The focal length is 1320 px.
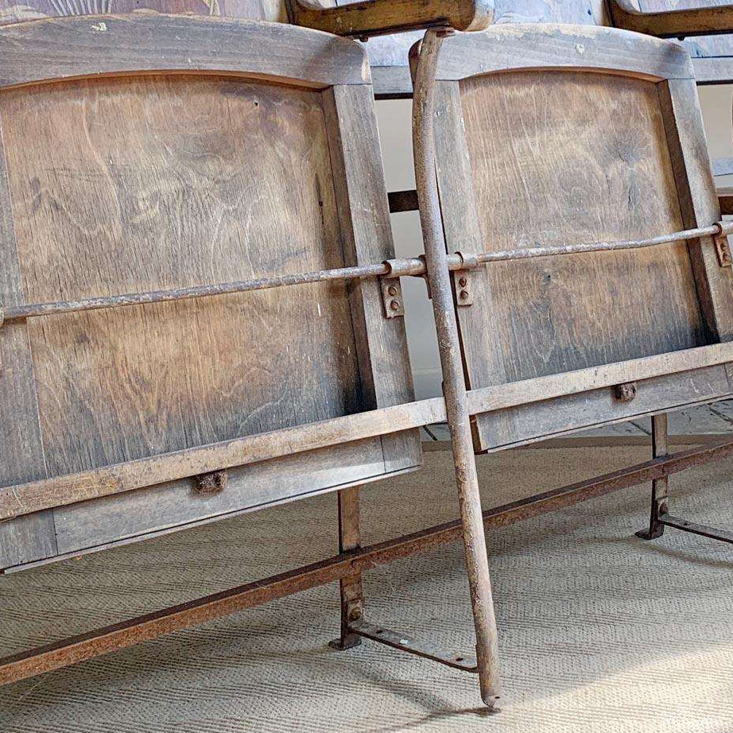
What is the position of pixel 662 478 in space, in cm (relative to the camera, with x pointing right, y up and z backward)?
(48, -18, -212)

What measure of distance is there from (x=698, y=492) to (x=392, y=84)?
103 centimetres

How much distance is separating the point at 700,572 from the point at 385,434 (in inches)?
27.7

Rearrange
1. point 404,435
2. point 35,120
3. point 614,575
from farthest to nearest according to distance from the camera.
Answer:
point 614,575 → point 404,435 → point 35,120

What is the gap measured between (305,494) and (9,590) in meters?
0.88

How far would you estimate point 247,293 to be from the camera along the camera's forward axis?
153cm

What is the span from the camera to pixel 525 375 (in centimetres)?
173

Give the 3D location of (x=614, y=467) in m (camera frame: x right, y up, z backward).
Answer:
(0.51, -0.21, -2.70)

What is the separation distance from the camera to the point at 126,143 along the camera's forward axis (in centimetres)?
145

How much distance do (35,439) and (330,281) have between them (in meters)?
0.41

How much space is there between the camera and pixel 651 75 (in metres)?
1.89

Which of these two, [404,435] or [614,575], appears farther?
[614,575]

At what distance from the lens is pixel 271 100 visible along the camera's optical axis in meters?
1.56

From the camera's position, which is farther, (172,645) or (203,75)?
(172,645)

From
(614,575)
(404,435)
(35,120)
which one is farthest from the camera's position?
(614,575)

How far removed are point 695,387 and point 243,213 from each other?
74 centimetres

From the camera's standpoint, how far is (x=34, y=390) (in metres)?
1.37

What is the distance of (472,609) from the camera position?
66.2 inches

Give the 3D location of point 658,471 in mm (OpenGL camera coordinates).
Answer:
(452, -163, -2036)

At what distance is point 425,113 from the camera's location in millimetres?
1598

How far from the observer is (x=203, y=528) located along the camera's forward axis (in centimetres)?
251

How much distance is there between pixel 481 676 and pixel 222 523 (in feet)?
3.25

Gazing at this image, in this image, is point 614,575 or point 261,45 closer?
point 261,45
